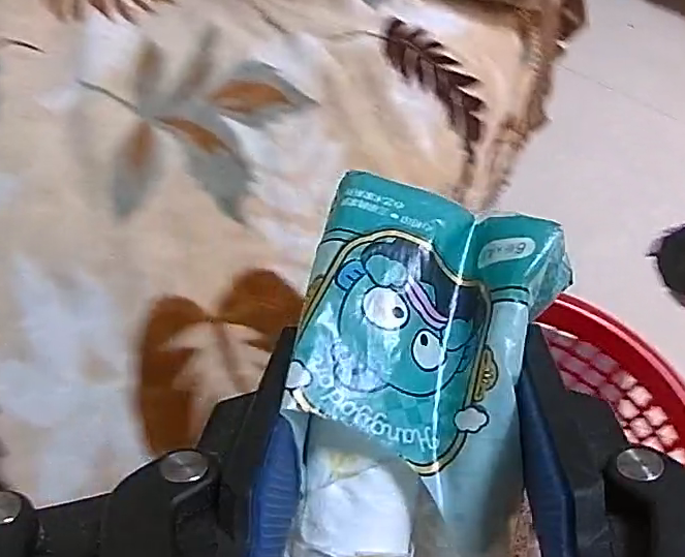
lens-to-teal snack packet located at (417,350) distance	11 cm
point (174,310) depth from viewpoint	28 cm
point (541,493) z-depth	9 cm
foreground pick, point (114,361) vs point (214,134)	point (114,361)
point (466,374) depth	11 cm
